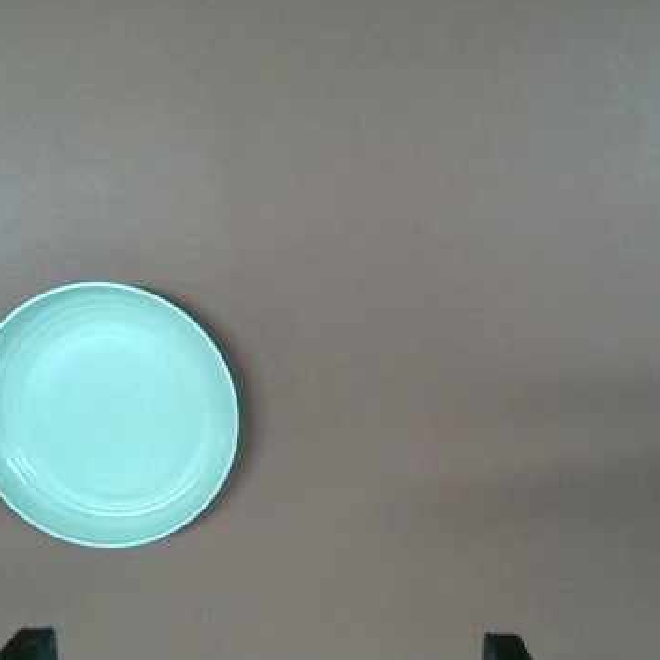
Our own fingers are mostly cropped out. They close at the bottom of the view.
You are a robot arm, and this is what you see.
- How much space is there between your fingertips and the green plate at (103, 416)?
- That's about 42cm.
